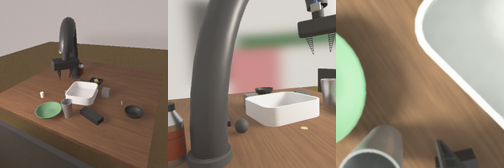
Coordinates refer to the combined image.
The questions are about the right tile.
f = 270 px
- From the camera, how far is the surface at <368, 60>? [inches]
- 13.6 inches
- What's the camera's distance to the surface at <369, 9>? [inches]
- 13.2 inches
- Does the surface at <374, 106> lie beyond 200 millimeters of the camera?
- yes
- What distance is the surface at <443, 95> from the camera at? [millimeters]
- 352 millimeters
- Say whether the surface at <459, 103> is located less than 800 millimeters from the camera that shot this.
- yes
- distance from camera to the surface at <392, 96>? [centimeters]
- 35.3 centimeters
